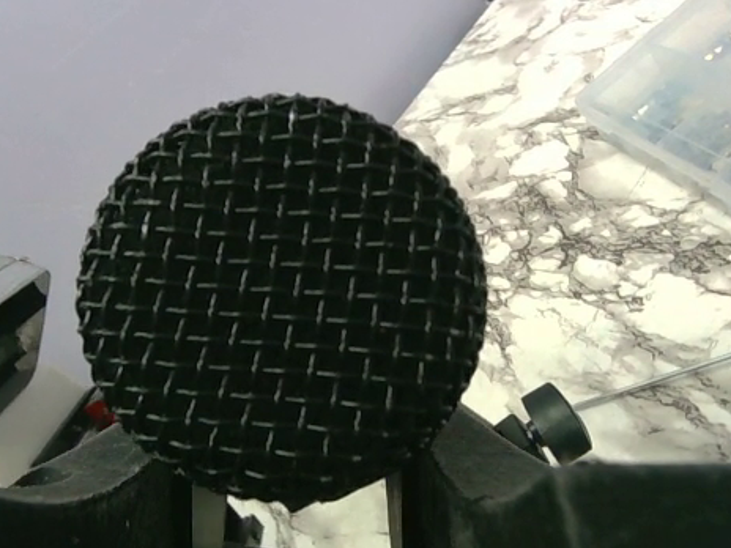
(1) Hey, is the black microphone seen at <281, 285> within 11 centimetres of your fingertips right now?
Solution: yep
